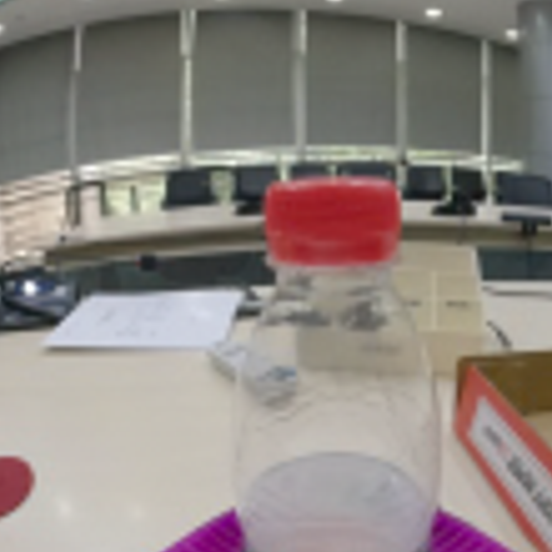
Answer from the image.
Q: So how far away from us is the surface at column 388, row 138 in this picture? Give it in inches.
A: Roughly 211.2 in.
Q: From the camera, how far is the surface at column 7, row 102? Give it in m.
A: Roughly 4.342 m from the viewpoint.
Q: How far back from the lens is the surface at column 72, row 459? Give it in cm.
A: It's roughly 34.7 cm from the lens.
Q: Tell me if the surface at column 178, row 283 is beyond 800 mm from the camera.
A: Yes.
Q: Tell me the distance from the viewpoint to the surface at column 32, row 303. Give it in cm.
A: I'd estimate 72.2 cm.
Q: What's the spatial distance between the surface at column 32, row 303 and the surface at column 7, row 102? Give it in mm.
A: That's roughly 5221 mm.
